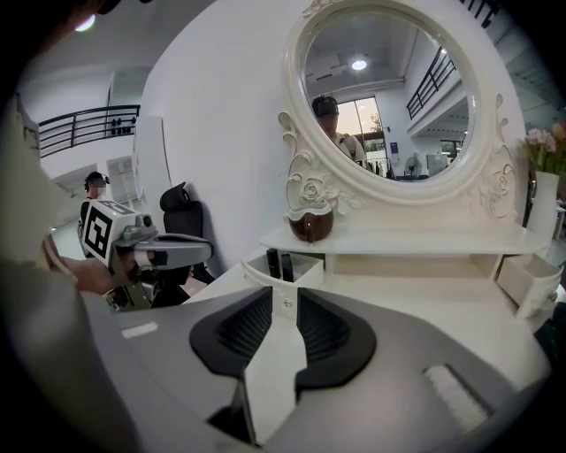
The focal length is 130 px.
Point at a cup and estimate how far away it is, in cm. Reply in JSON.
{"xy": [311, 222], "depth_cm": 22.6}
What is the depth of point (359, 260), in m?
0.322
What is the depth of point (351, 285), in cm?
25.2
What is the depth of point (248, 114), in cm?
40.4
